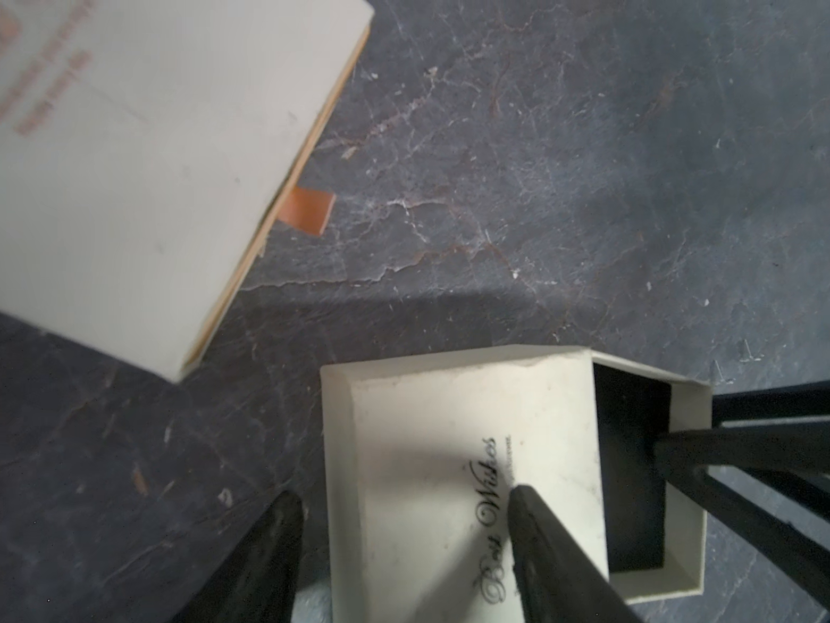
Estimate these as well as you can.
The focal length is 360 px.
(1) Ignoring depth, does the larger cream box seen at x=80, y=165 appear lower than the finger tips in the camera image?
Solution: no
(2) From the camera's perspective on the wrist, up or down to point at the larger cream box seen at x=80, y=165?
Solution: up
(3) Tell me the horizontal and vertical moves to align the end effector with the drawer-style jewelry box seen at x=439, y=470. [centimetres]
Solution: right 0.9 centimetres, up 1.5 centimetres
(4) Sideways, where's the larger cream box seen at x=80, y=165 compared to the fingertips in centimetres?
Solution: left 5.7 centimetres
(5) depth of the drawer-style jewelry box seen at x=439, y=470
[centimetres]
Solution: about 8.8 centimetres
